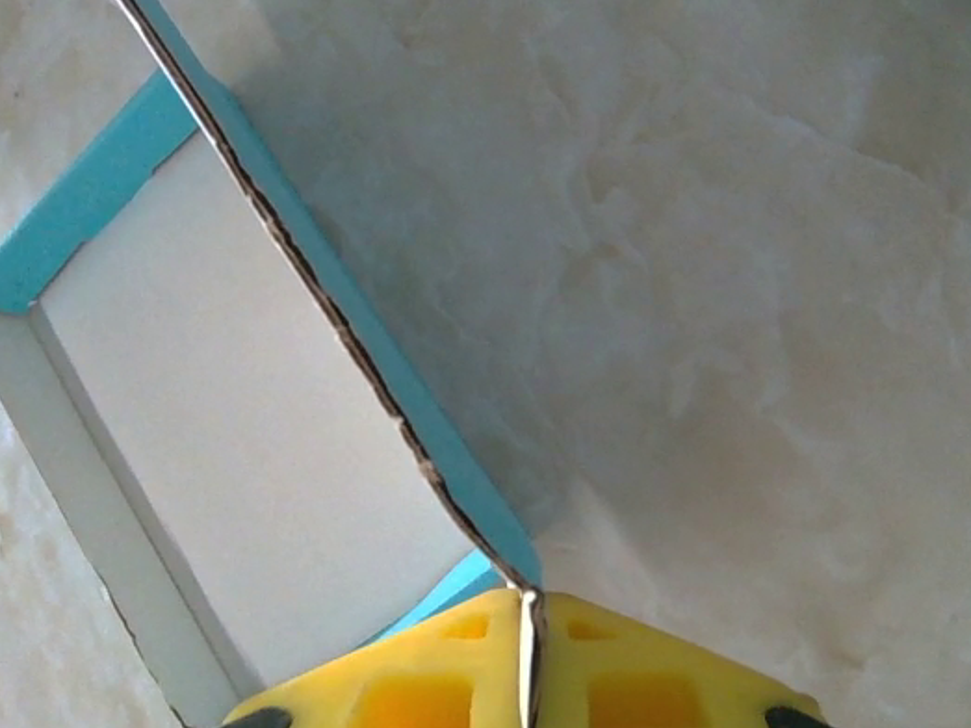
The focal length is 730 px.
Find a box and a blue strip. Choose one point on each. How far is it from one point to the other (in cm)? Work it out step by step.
Box: at (270, 493), depth ≈ 26.6 cm
Blue strip: at (155, 121), depth ≈ 26.3 cm
Gap in the image plane ≈ 14.1 cm
Depth gap = 26.6 − 26.3 = 0.3 cm
Distance = √(gap in the image plane² + depth gap²) = √(14.1² + 0.3²) = 14.1 cm
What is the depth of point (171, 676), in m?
0.27
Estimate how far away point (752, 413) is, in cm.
21.1
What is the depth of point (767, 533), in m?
0.21
